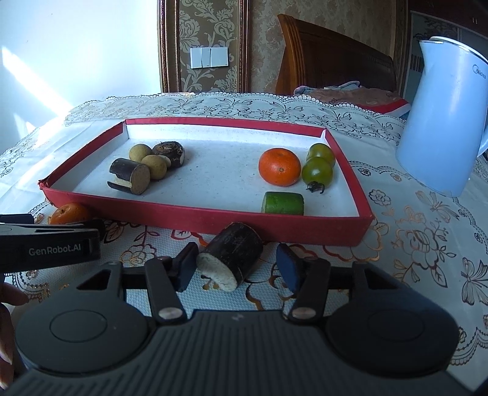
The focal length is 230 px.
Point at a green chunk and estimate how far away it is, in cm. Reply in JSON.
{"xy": [284, 203], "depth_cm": 16.8}
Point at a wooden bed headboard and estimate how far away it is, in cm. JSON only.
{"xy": [335, 61], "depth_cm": 118.5}
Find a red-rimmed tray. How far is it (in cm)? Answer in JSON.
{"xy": [213, 217], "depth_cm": 16.4}
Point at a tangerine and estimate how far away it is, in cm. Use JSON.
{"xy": [279, 167], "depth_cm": 22.3}
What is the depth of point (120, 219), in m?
0.187
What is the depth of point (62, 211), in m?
0.154
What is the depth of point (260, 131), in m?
0.316
